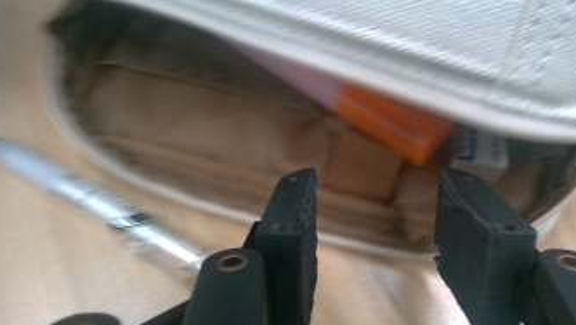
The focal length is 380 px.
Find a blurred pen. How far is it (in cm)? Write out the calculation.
Position in the image: (82, 195)
Endpoints: (85, 209), (98, 185)
Span in pixels = √((98 - 85)² + (209 - 185)²) = 27 px
Actual span ≈ 1.0 cm
Depth = focal length × actual span / span in pixels = 380 × 1.0 / 27 = 14.1 cm
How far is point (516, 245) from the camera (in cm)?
7.1
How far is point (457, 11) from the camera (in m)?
0.083
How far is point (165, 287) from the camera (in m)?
0.136
